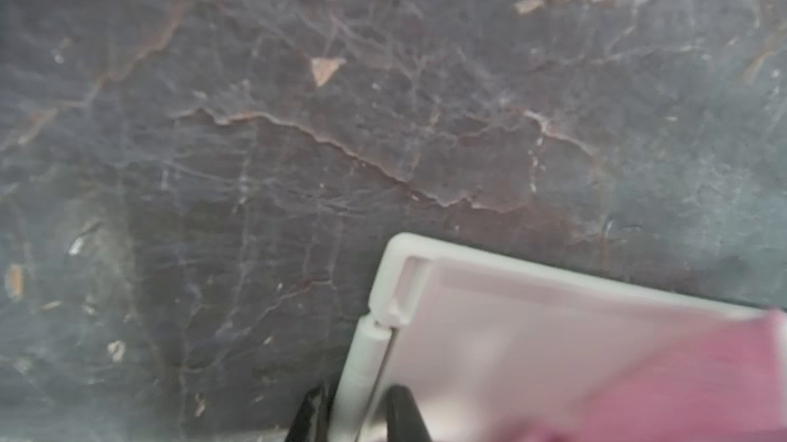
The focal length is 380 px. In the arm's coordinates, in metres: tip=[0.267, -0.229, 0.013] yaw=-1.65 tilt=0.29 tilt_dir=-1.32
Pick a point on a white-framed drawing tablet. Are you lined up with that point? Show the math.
White-framed drawing tablet: pixel (481, 334)
Going straight down, the gripper lands at: (353, 414)
Offset right in the image ≈ 0.035 m
Offset up in the image ≈ 0.016 m
Image right, in the arm's axes = (cos(yaw), sin(yaw)) = (cos(-1.65), sin(-1.65)) = (-0.079, -0.997)
Image up, in the arm's axes = (-sin(yaw), cos(yaw)) = (0.997, -0.079)
Move = offset right × image right + offset up × image up = 0.035 × (-0.079, -0.997) + 0.016 × (0.997, -0.079) = (0.013, -0.036) m
New position = tip + move = (0.267, -0.229) + (0.013, -0.036) = (0.280, -0.265) m
Length of the move = √(0.013² + (-0.036)²) = 0.038 m
Lined up (within 0.02 m)? 0.038 ≥ 0.02, so no
